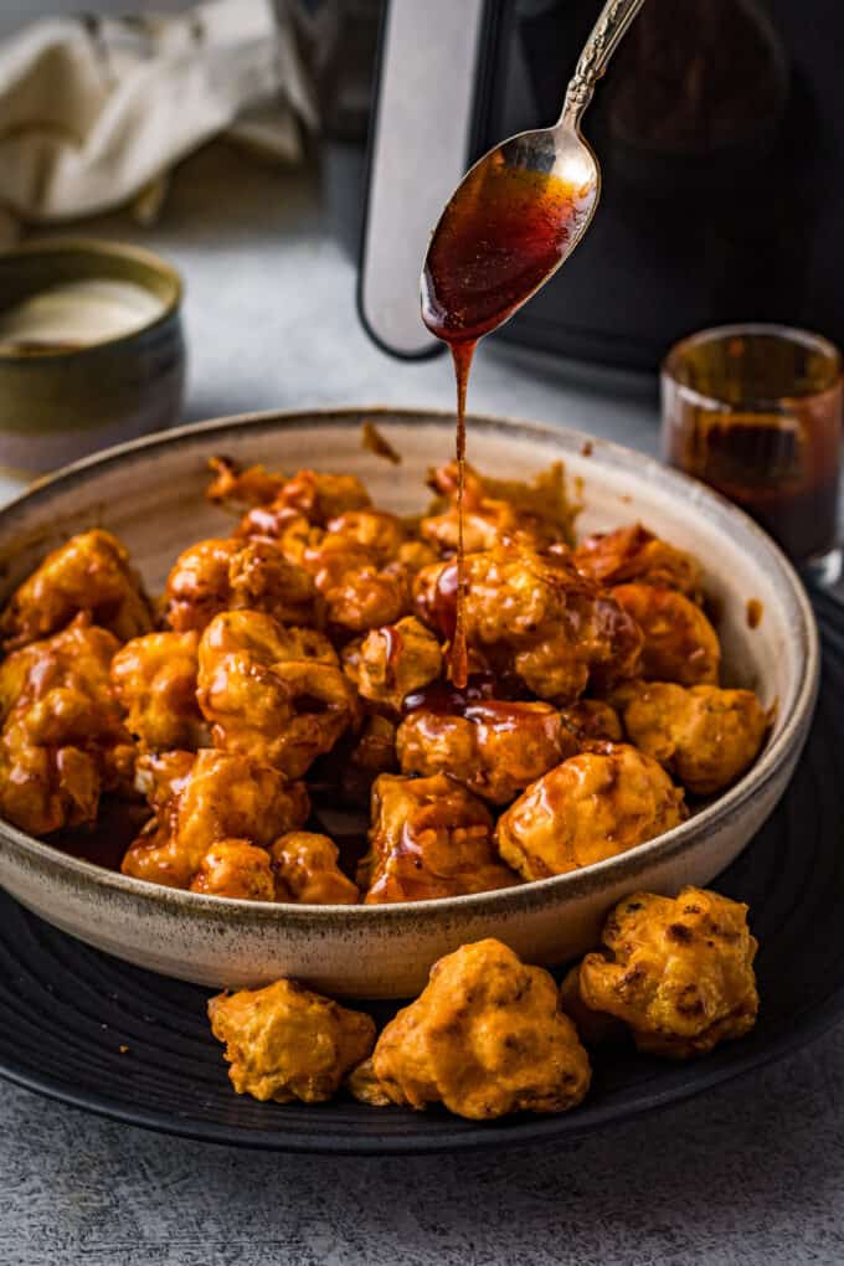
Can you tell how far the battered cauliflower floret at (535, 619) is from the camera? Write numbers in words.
fifty-nine centimetres
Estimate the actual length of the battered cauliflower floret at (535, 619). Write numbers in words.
six centimetres
